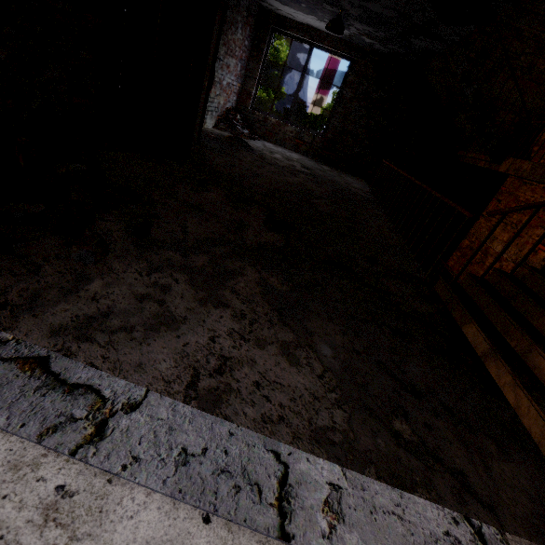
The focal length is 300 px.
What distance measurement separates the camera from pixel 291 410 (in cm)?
130

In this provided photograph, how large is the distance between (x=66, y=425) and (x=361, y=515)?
1047mm

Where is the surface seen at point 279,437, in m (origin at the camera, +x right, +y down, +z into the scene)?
(0.02, 0.66, 1.17)

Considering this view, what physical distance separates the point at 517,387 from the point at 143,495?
7.22 ft

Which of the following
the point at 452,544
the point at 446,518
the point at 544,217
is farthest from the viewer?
the point at 544,217

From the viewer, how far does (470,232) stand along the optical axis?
10108mm

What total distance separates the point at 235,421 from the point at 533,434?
1.74 m

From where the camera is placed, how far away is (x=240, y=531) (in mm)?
884

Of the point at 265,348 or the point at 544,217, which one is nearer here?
the point at 265,348

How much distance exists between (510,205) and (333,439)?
10.3m

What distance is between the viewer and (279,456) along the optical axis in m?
1.11

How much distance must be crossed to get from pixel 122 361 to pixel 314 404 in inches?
34.1

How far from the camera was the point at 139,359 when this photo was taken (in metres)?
1.26

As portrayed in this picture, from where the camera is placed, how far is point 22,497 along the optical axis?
780 mm

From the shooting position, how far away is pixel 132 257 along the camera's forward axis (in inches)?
73.4

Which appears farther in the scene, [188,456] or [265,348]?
[265,348]

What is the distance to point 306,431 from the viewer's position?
1235 mm

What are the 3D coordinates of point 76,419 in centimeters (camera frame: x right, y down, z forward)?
(-66, 49, 98)

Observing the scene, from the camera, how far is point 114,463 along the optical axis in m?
0.91

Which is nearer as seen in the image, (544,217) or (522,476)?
(522,476)

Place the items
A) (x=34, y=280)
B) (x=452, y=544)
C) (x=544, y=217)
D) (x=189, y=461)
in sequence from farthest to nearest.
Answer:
(x=544, y=217) > (x=34, y=280) > (x=452, y=544) > (x=189, y=461)

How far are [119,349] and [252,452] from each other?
2.28 feet

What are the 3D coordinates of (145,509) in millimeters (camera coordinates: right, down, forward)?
(-371, 692, 850)
